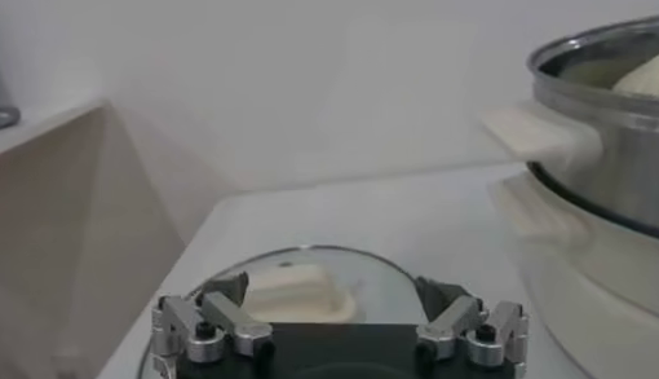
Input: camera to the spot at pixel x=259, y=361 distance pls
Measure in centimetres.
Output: about 14.2cm
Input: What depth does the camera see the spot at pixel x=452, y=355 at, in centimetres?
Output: about 15.0cm
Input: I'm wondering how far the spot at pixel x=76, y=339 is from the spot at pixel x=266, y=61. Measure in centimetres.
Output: about 78.9cm
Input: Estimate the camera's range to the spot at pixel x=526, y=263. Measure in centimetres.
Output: about 44.7cm
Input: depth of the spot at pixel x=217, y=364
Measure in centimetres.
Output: about 14.0cm
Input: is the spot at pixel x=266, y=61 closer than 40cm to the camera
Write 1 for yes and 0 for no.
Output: 0
